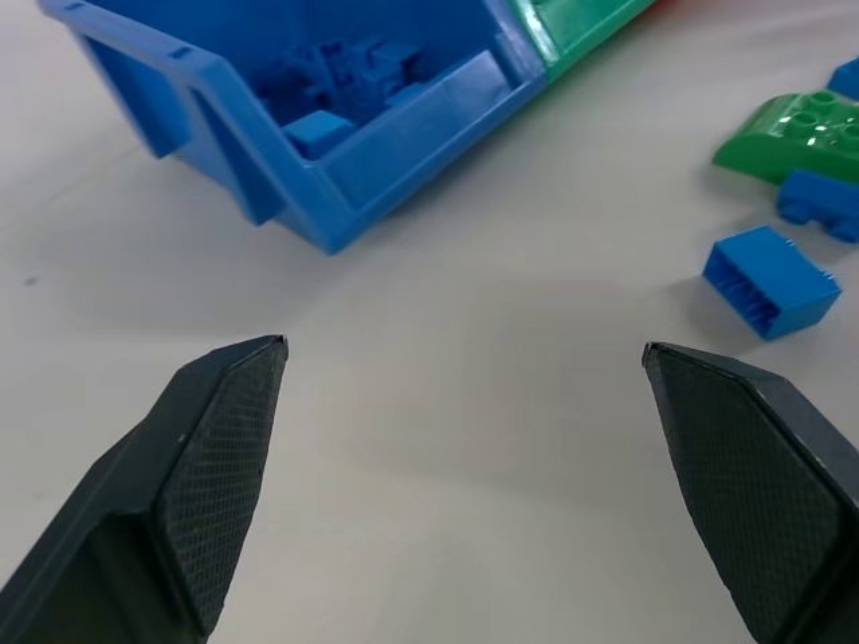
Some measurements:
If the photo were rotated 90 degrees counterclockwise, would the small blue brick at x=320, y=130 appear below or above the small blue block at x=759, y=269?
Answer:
below
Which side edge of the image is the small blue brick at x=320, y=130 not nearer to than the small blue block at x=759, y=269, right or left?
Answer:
right
